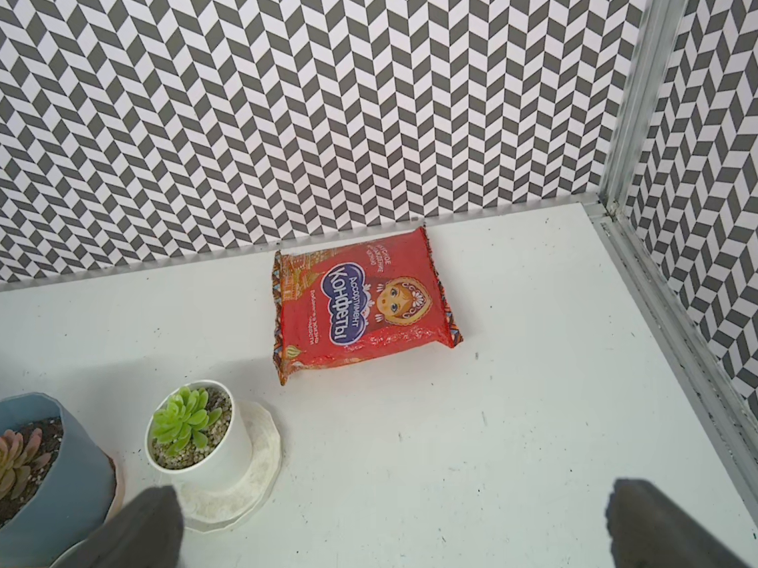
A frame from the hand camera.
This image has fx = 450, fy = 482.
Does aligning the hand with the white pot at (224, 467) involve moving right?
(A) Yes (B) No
B
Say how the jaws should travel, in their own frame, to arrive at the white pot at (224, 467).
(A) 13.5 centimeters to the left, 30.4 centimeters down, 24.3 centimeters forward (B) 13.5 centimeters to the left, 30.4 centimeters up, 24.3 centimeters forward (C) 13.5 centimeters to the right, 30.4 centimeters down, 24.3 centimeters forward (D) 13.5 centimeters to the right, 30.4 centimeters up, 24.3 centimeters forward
A
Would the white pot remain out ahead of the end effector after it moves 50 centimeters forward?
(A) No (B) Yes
A
